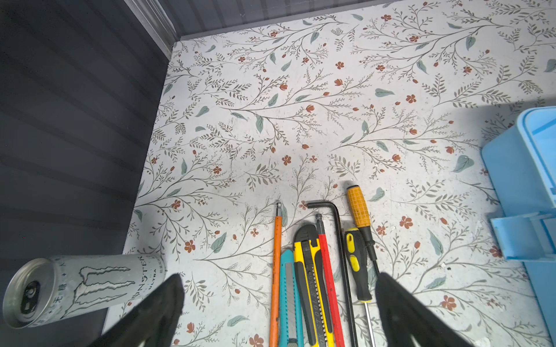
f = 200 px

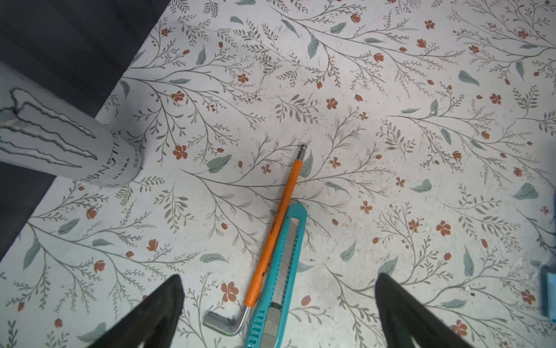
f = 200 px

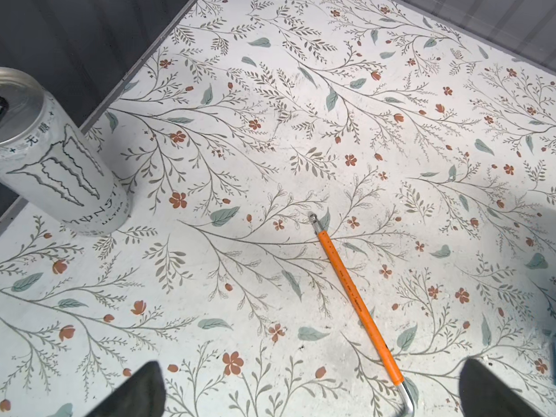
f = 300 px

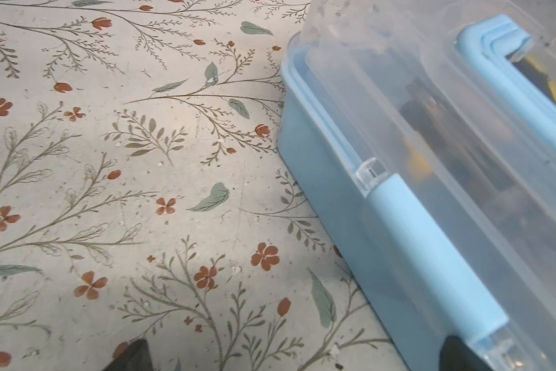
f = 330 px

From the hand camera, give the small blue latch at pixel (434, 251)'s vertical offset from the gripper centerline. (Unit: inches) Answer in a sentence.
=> The small blue latch at pixel (434, 251) is 0.6 inches up.
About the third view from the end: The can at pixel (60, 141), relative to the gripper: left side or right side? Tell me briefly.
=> Left, that's it.
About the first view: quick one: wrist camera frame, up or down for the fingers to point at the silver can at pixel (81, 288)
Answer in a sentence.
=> Camera frame says down.
